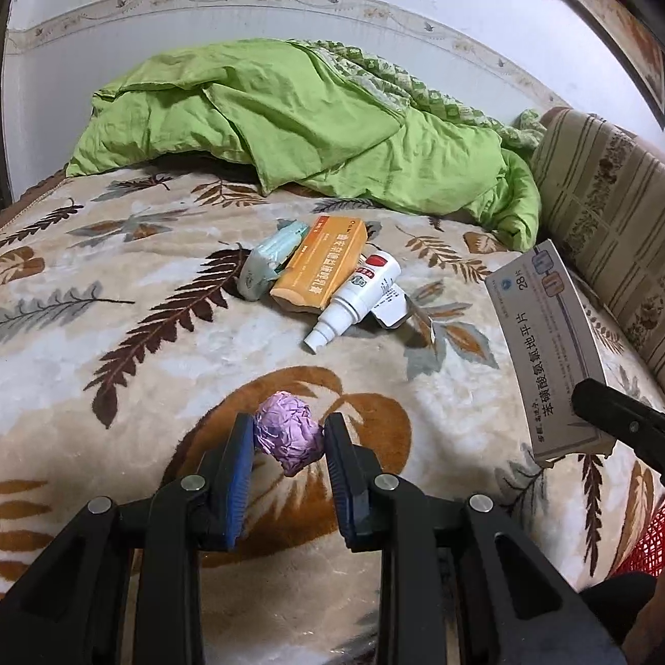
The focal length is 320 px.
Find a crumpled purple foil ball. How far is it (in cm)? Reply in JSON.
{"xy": [289, 439], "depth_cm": 10.8}
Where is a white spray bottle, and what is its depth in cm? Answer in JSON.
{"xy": [355, 300], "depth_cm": 22.6}
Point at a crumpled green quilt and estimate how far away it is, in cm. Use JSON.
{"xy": [307, 123], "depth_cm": 43.4}
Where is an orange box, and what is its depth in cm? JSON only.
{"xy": [322, 269], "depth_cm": 25.3}
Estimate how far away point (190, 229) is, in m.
0.34
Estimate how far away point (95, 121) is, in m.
0.47
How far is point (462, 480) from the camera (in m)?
0.16
